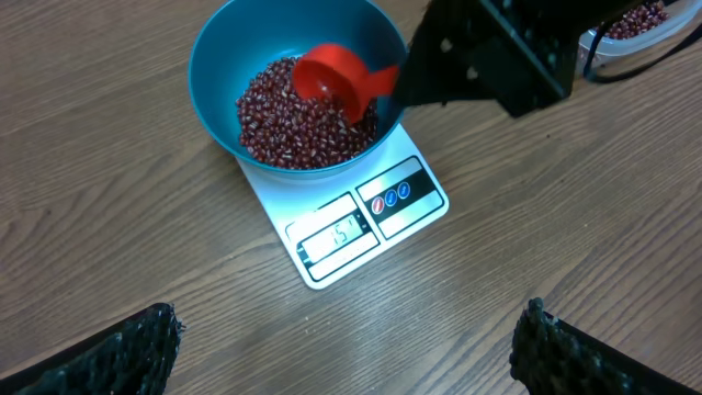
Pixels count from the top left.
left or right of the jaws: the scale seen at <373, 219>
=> right
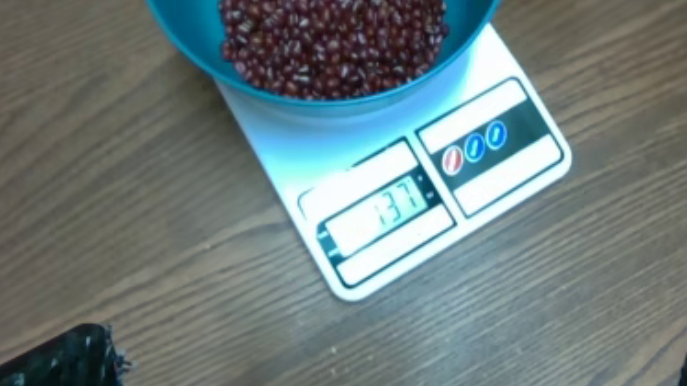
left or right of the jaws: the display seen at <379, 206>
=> left
